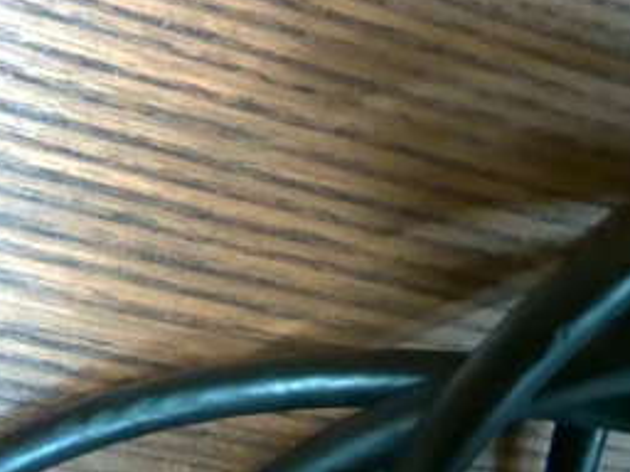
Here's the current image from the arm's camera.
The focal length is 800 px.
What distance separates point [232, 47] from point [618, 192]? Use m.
0.044
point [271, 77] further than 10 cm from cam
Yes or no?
No.
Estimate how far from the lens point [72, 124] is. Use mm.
80
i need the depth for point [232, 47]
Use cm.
7.8
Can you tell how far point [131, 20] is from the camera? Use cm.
7.7
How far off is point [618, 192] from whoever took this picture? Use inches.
3.4
